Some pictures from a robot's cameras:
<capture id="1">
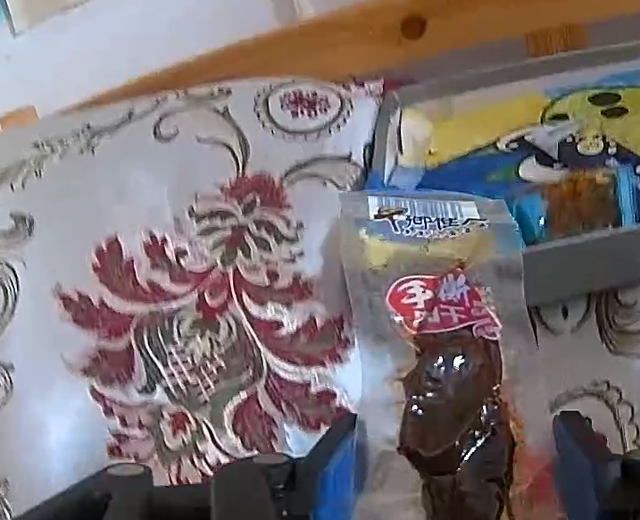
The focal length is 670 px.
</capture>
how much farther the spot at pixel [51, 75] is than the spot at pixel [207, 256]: 27.3 centimetres
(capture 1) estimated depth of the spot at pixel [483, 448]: 12.9 centimetres
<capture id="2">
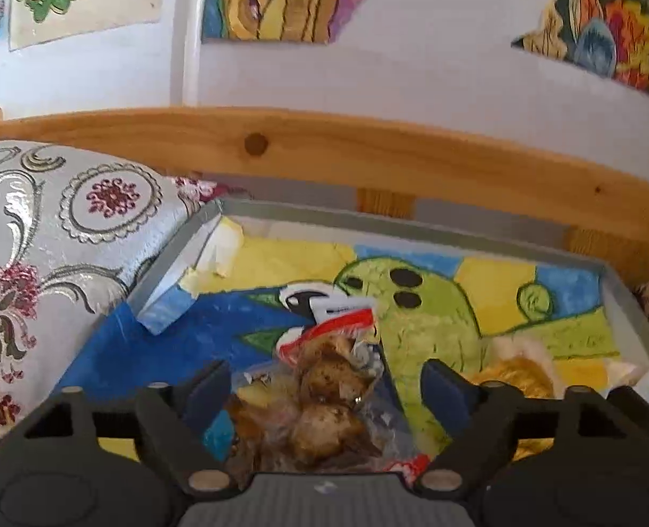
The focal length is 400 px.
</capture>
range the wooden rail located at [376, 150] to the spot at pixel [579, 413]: 24.8 centimetres
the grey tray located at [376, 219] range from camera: 31.2 centimetres
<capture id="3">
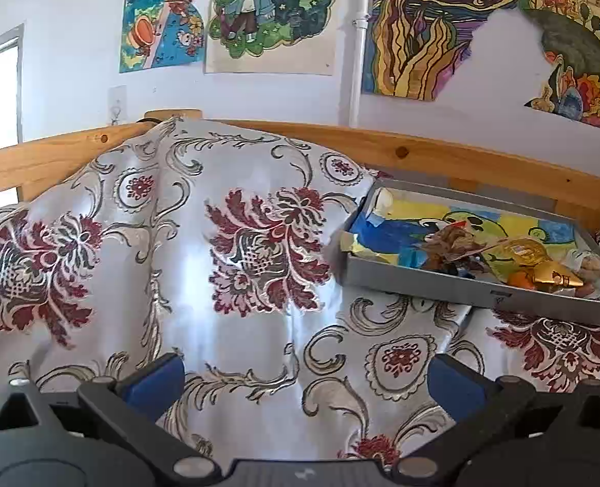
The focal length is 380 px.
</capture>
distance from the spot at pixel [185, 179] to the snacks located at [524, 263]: 40.4 centimetres
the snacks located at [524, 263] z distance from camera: 38.6 centimetres
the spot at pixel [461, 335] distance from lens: 35.1 centimetres
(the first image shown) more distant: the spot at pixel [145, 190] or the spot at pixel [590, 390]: the spot at pixel [145, 190]
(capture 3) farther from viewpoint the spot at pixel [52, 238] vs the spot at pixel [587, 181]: the spot at pixel [587, 181]
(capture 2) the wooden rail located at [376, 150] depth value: 29.1 centimetres
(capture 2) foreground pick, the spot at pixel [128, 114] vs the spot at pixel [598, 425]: the spot at pixel [598, 425]
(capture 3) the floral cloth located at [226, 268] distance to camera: 38.0 centimetres
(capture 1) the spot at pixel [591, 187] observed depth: 33.4 centimetres
